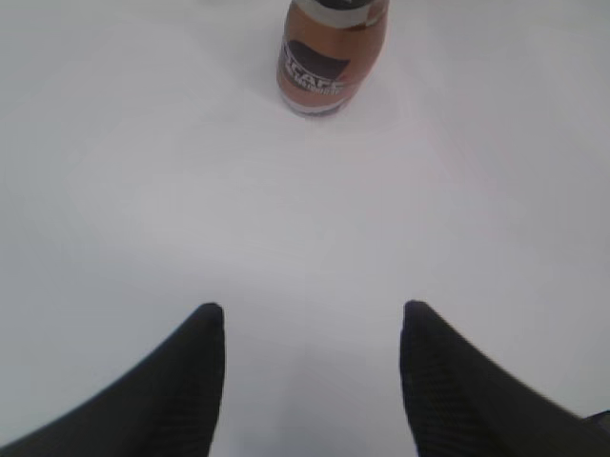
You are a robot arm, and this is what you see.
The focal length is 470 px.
Question: Depth to the point at (437, 197), please.
1) 12.6 in
2) 22.5 in
3) 4.0 in
4) 7.1 in
Answer: 1

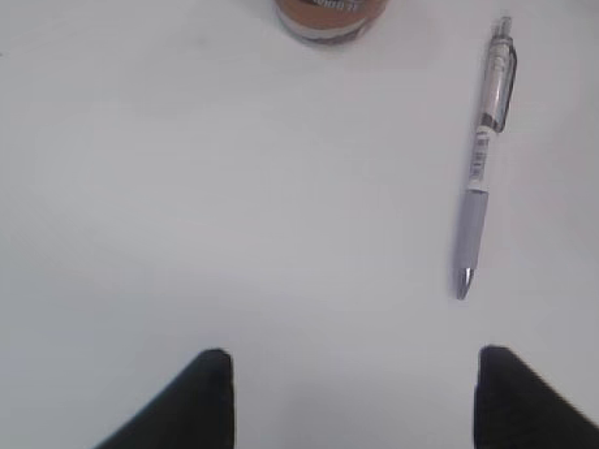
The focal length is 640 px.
Question: Depth to the point at (425, 292), please.
1) 11.9 in
2) 17.4 in
Answer: 1

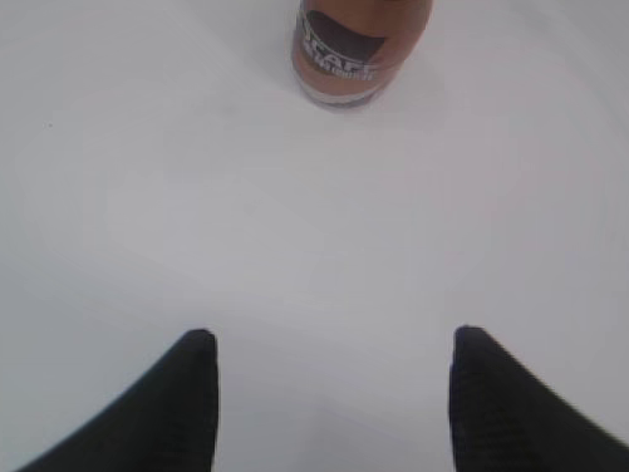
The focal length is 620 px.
Question: Depth to the point at (49, 306), please.
1) 11.3 in
2) 20.0 in
Answer: 1

